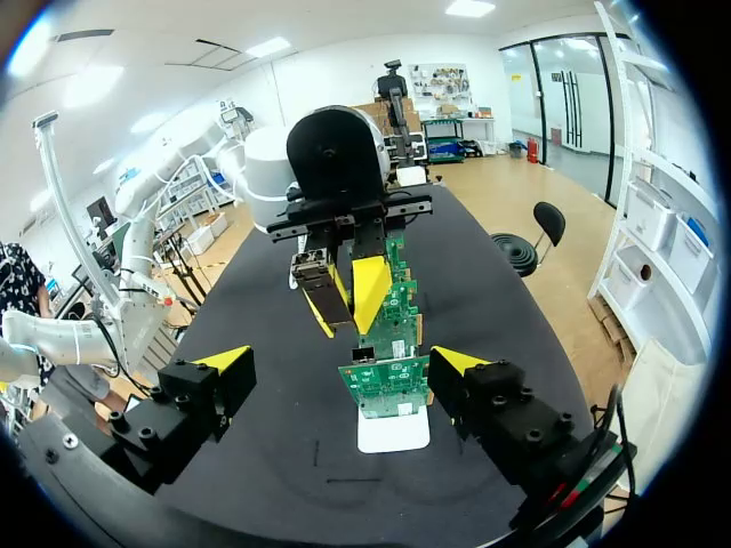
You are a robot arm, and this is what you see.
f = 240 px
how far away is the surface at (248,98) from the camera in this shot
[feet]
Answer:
10.6 ft
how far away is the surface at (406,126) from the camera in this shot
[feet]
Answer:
7.0 ft
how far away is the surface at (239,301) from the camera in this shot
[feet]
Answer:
1.6 ft
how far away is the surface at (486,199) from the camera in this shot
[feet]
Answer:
7.3 ft
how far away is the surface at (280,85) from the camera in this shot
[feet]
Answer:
10.2 ft
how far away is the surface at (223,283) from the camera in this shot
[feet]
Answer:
1.8 ft
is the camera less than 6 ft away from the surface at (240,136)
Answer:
No
